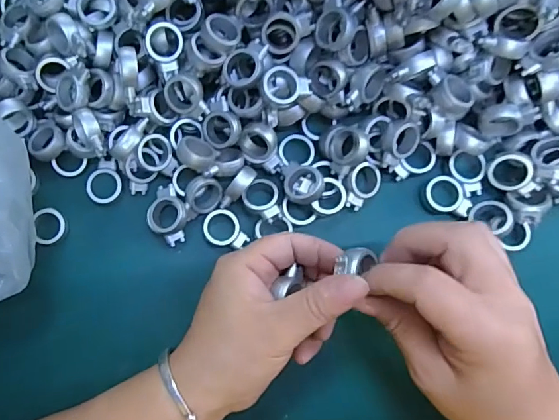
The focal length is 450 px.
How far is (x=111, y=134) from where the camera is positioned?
0.979ft

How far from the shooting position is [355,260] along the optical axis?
0.827 ft

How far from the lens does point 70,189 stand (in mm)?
304

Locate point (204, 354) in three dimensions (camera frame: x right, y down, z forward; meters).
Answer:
(-0.042, 0.078, 0.241)

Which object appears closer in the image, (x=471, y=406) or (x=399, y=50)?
(x=471, y=406)

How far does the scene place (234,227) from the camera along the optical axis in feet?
1.038

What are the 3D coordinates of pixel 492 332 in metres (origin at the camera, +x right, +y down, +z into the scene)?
(0.091, 0.054, 0.221)

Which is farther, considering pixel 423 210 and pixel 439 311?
pixel 423 210

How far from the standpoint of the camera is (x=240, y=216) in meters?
0.323

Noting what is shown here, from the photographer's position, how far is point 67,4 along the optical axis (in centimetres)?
27.1

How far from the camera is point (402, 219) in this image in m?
0.345

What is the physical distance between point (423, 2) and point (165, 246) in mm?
226

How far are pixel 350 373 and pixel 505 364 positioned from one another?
126 mm

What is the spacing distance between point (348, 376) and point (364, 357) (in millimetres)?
17

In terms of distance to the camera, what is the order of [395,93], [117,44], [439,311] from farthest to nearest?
[395,93] → [117,44] → [439,311]

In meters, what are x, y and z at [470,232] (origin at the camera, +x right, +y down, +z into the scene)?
(0.091, 0.011, 0.242)

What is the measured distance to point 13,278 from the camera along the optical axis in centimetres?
24.7

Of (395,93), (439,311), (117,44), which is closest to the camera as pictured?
(439,311)

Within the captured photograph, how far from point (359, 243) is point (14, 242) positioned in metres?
0.233

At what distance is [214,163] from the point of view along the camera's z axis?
0.998ft

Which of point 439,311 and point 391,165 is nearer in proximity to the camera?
point 439,311

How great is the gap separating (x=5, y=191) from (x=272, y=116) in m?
0.177

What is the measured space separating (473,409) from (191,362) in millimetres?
140
